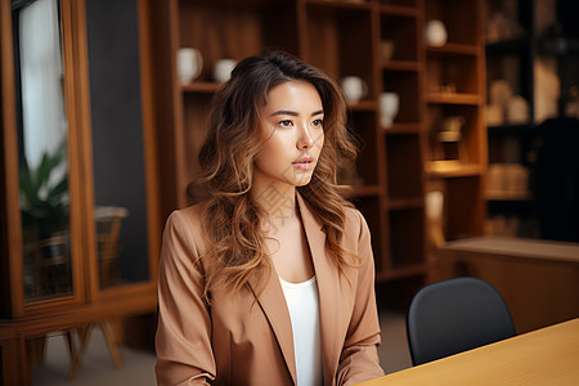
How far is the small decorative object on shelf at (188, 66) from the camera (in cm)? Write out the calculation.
Endpoints: (186, 47), (186, 85)
Physical size ≈ 22.3 cm
Size in the image = 85 - 47 = 38 px
Focal length ≈ 570 px
Depth = focal length * physical size / size in the image = 570 * 22.3 / 38 = 334.5 cm
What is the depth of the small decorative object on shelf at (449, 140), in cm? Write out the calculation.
Endpoints: (451, 116), (446, 160)
Physical size ≈ 39.1 cm
Size in the image = sqrt((451 - 446)^2 + (160 - 116)^2) = 44 px
Depth = focal length * physical size / size in the image = 570 * 39.1 / 44 = 506.5 cm
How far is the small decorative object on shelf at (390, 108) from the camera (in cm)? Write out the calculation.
Endpoints: (388, 92), (388, 128)
Physical size ≈ 26.7 cm
Size in the image = 128 - 92 = 36 px
Depth = focal length * physical size / size in the image = 570 * 26.7 / 36 = 422.8 cm
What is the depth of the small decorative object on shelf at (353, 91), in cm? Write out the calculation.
Endpoints: (353, 75), (353, 104)
Physical size ≈ 20.4 cm
Size in the image = 104 - 75 = 29 px
Depth = focal length * physical size / size in the image = 570 * 20.4 / 29 = 401.0 cm
